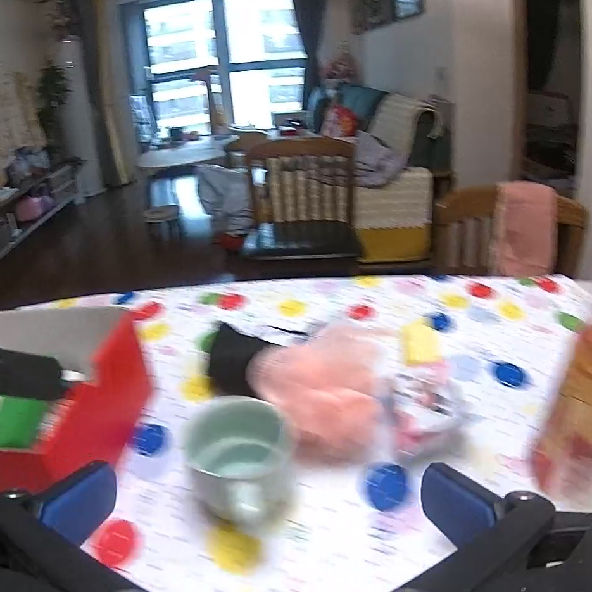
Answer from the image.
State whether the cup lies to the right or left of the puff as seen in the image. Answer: Left
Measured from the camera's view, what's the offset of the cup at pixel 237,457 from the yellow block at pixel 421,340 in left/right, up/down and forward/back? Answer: 199 mm left, then 105 mm down, then 121 mm back
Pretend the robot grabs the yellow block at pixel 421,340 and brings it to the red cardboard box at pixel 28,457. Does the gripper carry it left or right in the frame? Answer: Left
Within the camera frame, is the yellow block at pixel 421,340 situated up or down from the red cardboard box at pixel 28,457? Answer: Up
